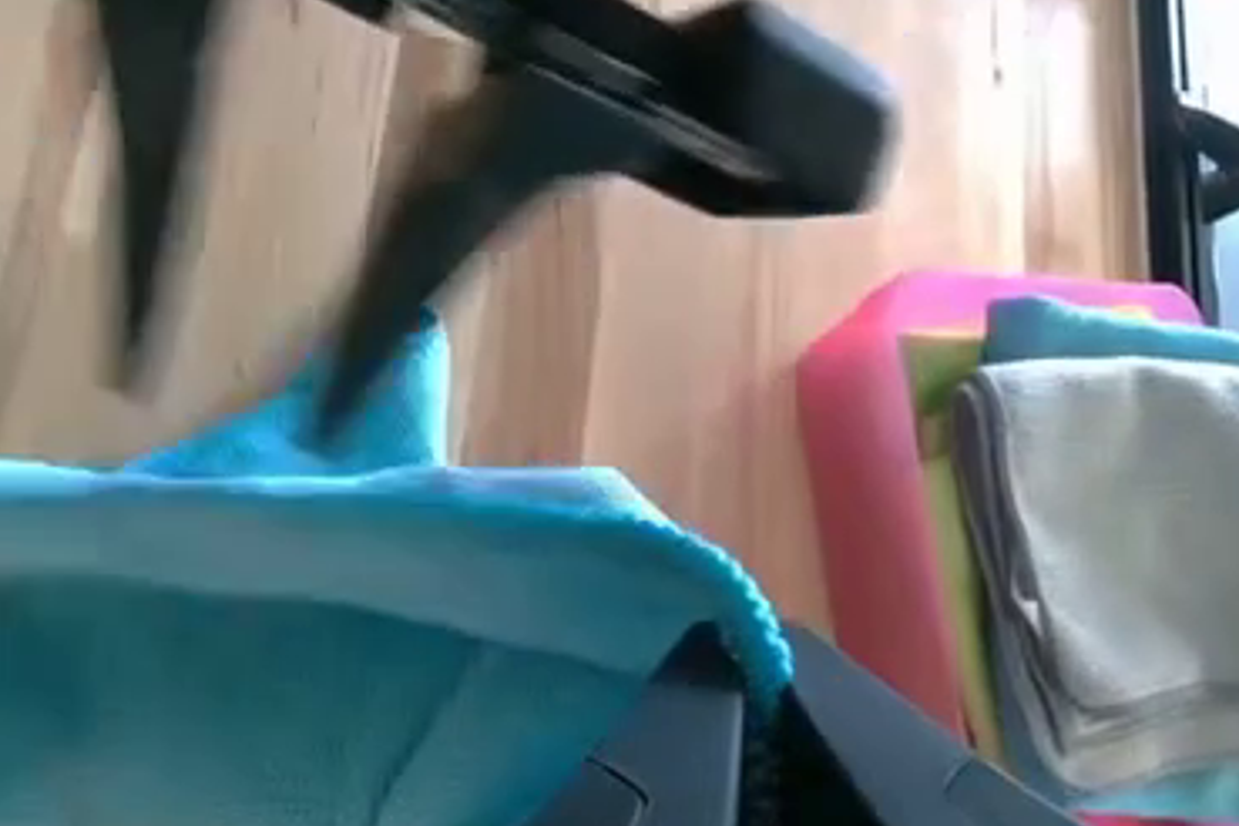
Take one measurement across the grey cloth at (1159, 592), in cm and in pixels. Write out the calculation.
True size: about 15.5 cm
Endpoints: (1138, 361), (1176, 768)
Size in the image = sqrt((1176 - 1138)^2 + (768 - 361)^2) = 409 px
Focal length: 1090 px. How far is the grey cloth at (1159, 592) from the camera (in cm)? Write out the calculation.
Distance from the camera = focal length * true size / size in the image = 1090 * 15.5 / 409 = 41.3 cm
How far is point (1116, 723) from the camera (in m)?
0.388
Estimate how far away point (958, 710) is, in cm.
38.7
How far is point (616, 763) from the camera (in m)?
0.074
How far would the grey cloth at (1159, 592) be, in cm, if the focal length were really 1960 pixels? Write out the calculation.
Distance from the camera = focal length * true size / size in the image = 1960 * 15.5 / 409 = 74.3 cm
